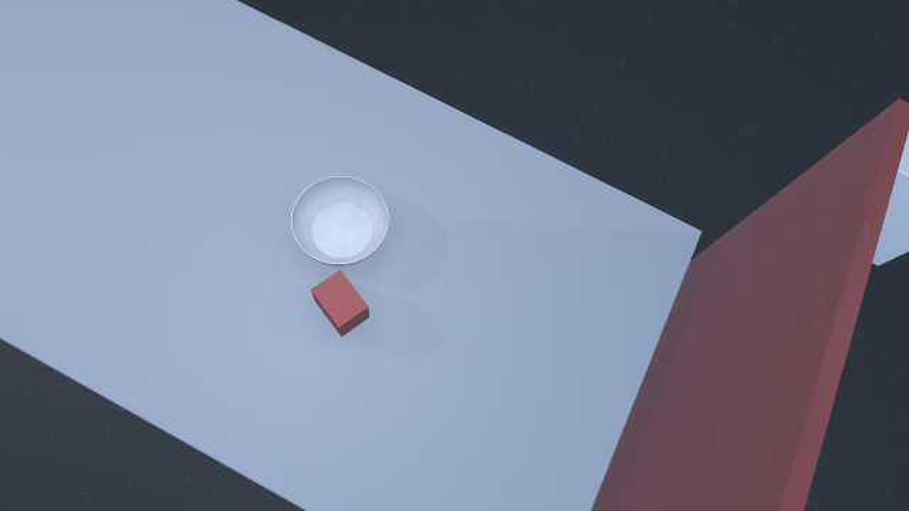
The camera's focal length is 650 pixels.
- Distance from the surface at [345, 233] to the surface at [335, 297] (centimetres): 14
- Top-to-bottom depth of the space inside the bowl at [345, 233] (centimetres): 5
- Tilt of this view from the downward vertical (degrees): 21
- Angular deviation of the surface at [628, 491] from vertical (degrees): 0
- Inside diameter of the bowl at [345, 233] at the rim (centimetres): 15
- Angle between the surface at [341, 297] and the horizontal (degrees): 0
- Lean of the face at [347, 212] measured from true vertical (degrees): 90
